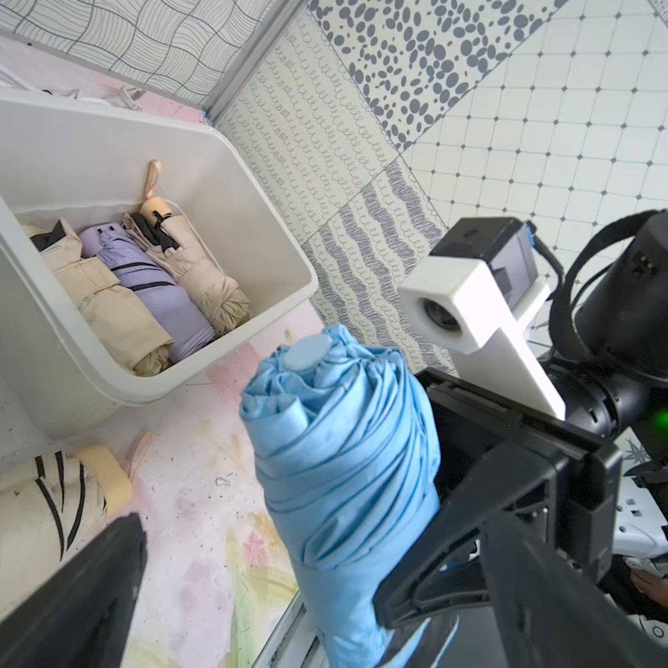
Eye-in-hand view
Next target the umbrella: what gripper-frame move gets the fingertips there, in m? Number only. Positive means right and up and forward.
[+0.008, +0.001, +0.022]
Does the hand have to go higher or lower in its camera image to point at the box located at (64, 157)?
up
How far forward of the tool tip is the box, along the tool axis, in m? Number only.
0.267
